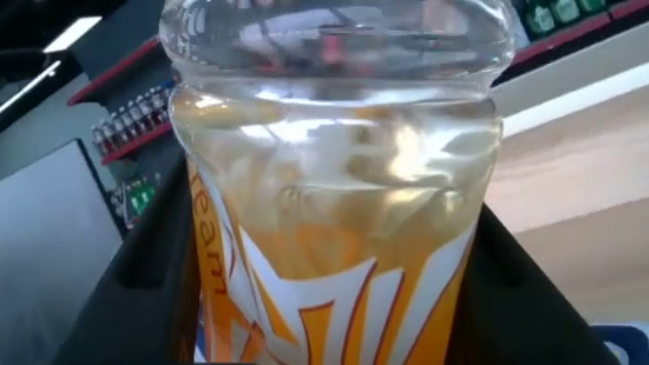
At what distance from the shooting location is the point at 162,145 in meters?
2.183

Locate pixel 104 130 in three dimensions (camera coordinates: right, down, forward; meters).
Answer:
(-1.055, -0.249, 2.069)

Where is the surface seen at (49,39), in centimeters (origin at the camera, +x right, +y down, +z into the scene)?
(-246.5, -128.6, 377.3)

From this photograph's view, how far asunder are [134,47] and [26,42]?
7.984ft

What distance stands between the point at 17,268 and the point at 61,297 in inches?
3.05

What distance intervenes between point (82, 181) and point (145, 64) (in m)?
1.641

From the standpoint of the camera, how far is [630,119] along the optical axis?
1.661ft

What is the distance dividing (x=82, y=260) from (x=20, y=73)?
14.705 feet

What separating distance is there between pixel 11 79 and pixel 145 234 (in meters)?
5.116

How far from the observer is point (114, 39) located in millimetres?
2043

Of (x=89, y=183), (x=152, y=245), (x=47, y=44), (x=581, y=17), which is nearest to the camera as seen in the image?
(x=152, y=245)

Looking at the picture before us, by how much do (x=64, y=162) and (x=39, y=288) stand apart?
210mm

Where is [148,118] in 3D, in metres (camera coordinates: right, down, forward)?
(-0.830, -0.305, 2.060)

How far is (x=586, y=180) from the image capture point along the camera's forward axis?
1.778 ft

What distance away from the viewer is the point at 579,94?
0.420 m

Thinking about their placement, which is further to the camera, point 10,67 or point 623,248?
point 10,67

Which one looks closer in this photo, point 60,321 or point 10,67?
point 60,321

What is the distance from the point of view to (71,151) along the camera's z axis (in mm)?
585

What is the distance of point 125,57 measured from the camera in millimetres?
1943

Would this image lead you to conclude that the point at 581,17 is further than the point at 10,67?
No

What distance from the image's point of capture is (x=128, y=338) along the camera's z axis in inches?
2.66

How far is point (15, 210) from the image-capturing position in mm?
605

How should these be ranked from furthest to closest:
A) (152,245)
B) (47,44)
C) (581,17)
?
(47,44), (581,17), (152,245)
